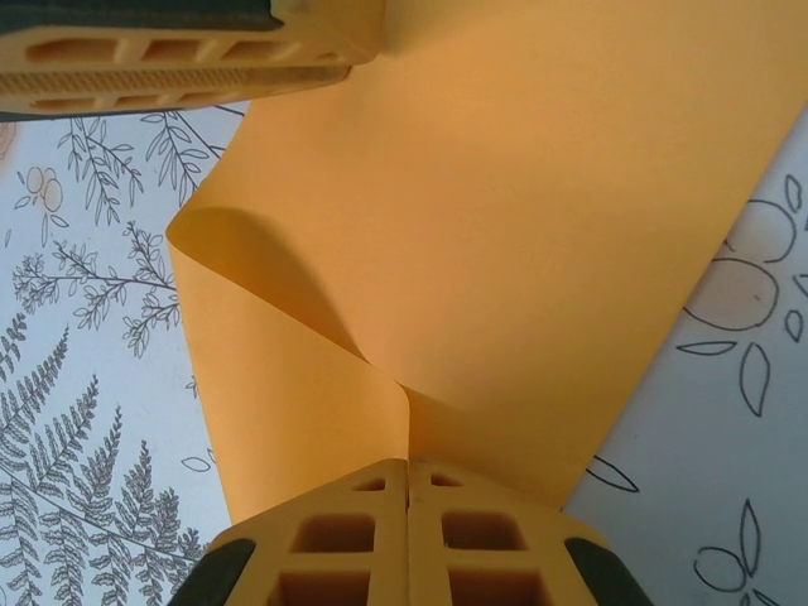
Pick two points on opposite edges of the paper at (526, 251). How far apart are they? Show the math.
Physical span: about 10.9 cm
Endpoints: (177, 266), (719, 243)
Span in the image = sqrt((719 - 177)^2 + (266 - 243)^2) = 542 px
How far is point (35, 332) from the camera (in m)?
0.149
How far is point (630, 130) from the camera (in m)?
0.078
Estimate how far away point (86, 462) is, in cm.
13.9
